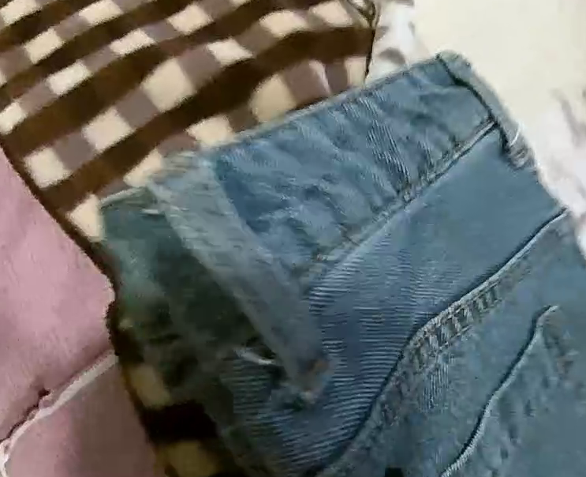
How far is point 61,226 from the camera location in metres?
0.168

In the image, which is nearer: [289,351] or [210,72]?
[289,351]

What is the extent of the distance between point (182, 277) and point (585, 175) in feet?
0.841

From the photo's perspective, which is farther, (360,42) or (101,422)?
(360,42)

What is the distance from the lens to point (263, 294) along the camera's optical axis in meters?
0.110

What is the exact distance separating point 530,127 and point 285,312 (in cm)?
21.6

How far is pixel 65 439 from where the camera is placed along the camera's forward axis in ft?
0.519

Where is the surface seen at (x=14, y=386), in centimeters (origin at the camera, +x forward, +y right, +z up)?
(16.3, -11.2, -5.1)

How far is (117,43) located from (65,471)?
0.575 ft

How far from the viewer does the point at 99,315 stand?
0.166 metres

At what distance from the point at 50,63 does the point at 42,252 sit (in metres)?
0.083

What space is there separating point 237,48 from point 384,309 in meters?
0.133

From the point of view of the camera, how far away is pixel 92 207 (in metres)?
0.170

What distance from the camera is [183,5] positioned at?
202 millimetres

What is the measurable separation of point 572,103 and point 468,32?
87 millimetres

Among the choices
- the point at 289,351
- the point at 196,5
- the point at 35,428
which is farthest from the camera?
the point at 196,5

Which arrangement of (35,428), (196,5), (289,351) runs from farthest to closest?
(196,5) → (35,428) → (289,351)

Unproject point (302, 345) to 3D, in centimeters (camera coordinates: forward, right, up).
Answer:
(10.8, 0.2, -2.4)

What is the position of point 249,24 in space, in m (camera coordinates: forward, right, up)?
(0.203, -0.021, 0.097)

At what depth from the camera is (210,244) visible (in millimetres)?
112

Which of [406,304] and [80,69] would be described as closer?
[406,304]

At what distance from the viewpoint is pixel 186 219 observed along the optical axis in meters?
0.113

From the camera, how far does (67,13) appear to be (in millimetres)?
189
